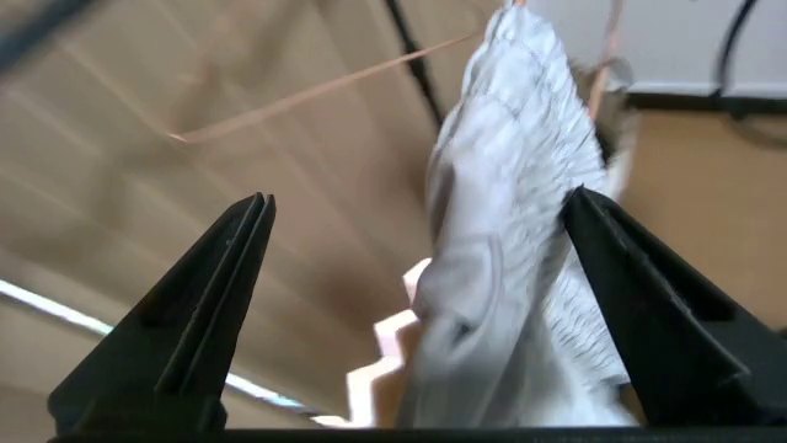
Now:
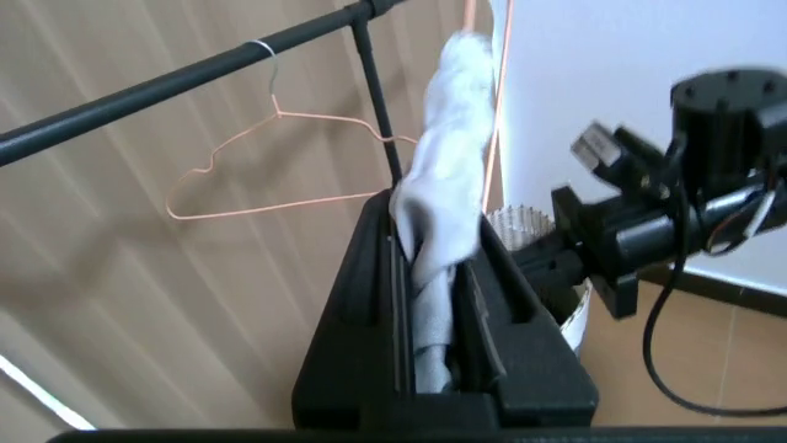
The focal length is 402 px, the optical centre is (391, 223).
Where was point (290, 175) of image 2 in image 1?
[287, 64]
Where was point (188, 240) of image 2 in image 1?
[202, 162]
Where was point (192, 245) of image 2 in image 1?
[205, 163]
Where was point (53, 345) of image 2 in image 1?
[105, 288]
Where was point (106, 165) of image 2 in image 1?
[82, 92]
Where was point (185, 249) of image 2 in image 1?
[199, 169]
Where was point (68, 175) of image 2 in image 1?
[44, 111]
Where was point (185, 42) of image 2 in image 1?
out of view
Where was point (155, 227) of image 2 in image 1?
[161, 151]
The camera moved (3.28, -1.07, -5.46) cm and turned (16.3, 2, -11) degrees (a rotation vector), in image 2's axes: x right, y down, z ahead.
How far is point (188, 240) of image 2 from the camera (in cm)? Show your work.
Same point in image 1: (202, 162)
Lens distortion: small
With the camera's turn undone = (202, 162) rotated by (-16.3, -2, 11) degrees = (192, 240)
Disparity in x = 192 - 188 = 4 px, too small to triangulate
Depth ~ 73.8 cm
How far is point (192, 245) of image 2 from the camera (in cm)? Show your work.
Same point in image 1: (205, 163)
Lens distortion: small
With the camera's turn undone = (205, 163) rotated by (-16.3, -2, 11) degrees = (195, 241)
Disparity in y = 241 - 245 = -4 px, too small to triangulate
Depth ~ 74.7 cm
